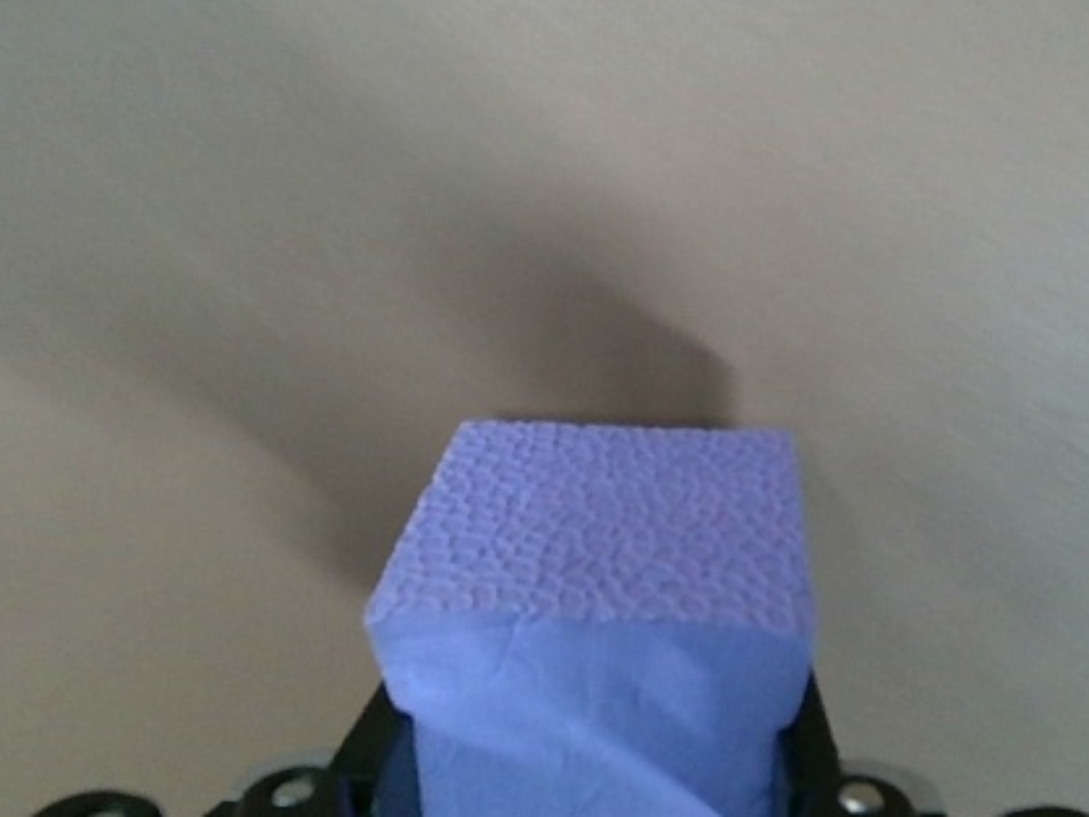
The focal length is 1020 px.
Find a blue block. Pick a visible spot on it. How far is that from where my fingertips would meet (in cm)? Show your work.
Where the fingertips would meet: pixel (602, 741), depth ≈ 16.4 cm
Blue block: pixel (591, 609), depth ≈ 12.8 cm
Forward = object depth - fingertip depth = 12.8 - 16.4 = -3.6 cm
Right of the fingertips ≈ 0.1 cm
Down from the fingertips ≈ -3.0 cm
Total distance = √(forward² + right² + down²) = √((-3.6)² + 0.1² + (-3.0)²) = 4.7 cm
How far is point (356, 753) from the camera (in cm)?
12.7
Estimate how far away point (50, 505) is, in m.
0.210
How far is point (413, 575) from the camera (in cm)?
13.3
